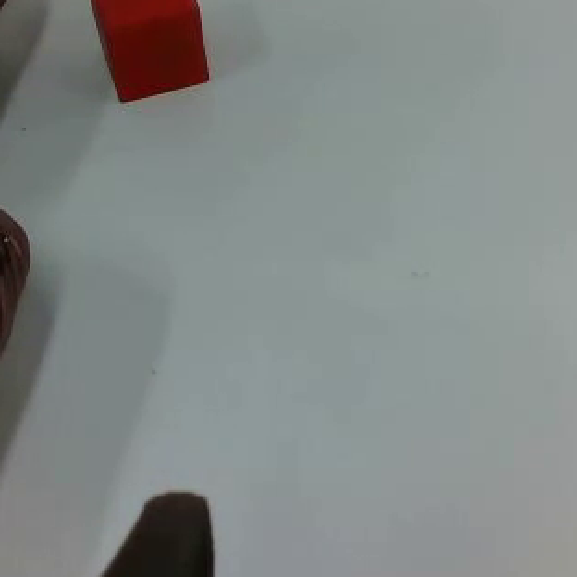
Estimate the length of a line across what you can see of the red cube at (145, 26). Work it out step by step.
Actual span ≈ 5.0 cm
Edges: (100, 38), (199, 13)
Span in pixels = sqrt((199 - 100)^2 + (38 - 13)^2) = 102 px
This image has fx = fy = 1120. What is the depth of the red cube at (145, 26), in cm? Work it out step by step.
Distance = focal length * actual span / span in pixels = 1120 * 5.0 / 102 = 54.9 cm
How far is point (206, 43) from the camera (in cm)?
61.0
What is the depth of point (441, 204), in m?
0.52
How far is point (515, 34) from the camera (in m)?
0.59
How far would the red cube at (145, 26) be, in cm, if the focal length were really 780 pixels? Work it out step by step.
Distance = focal length * actual span / span in pixels = 780 * 5.0 / 102 = 38.2 cm
